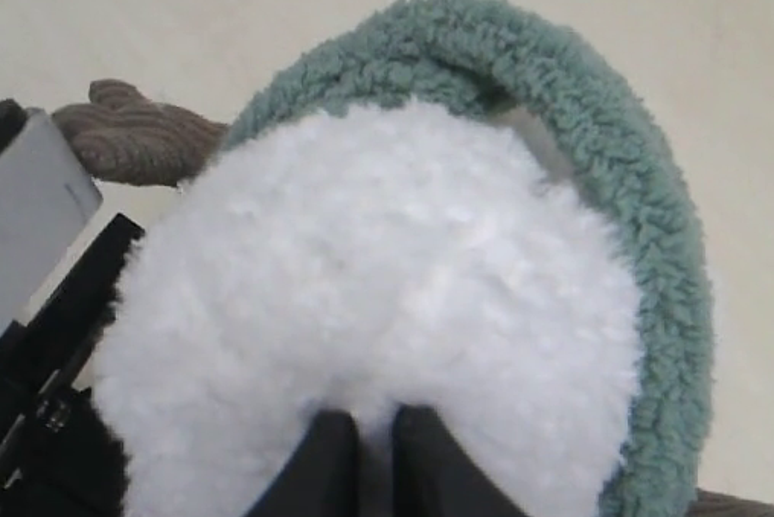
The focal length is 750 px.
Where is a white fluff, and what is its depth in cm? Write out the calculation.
Pixel: (366, 263)
Endpoints: (105, 338), (636, 316)
Apparent span = √((636 − 105)² + (338 − 316)²) = 531 px
Real span ≈ 9.0 cm
Distance from the camera = focal length × real span ÷ apparent span = 750 × 9.0 ÷ 531 = 12.7 cm
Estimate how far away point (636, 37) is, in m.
0.31
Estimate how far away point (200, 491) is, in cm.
12.6
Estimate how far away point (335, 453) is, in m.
0.10
